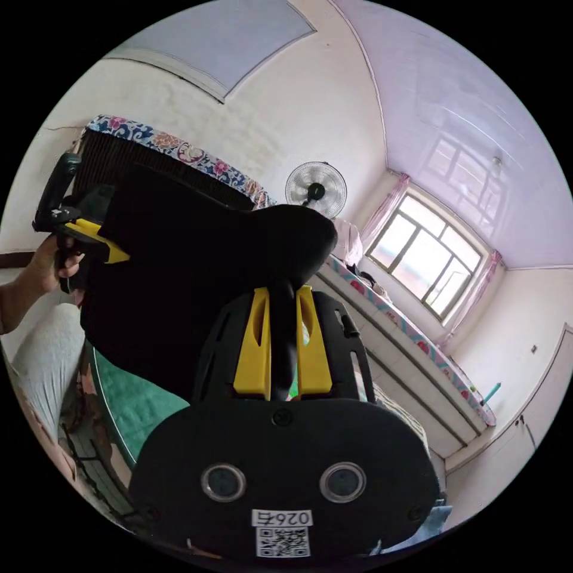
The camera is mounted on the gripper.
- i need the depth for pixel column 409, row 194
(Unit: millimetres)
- The distance between the lens and pixel column 409, row 194 is 2854 millimetres.
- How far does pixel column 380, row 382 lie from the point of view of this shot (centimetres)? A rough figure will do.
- From the viewpoint of this photo, pixel column 380, row 382 is 126 centimetres away.
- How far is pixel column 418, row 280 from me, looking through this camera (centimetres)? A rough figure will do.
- Pixel column 418, row 280 is at a depth of 290 centimetres.
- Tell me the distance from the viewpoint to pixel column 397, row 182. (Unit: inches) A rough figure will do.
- The distance between the lens and pixel column 397, row 182 is 107 inches.
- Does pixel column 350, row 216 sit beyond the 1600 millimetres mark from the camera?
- yep
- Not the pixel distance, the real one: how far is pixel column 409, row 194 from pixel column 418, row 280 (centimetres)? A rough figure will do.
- In the real scene, pixel column 409, row 194 and pixel column 418, row 280 are separated by 198 centimetres, point to point.
